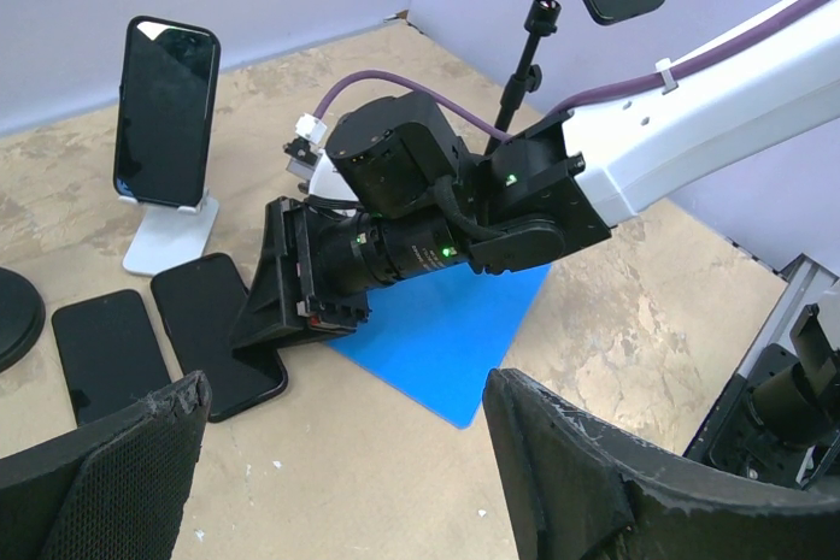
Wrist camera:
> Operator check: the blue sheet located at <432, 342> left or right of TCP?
right
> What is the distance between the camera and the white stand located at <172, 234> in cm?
50.4
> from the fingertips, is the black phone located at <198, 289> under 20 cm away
No.
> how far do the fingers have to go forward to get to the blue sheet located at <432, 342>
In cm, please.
21.6
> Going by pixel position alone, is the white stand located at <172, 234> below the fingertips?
No.
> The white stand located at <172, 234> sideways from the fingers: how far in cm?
19.9 left
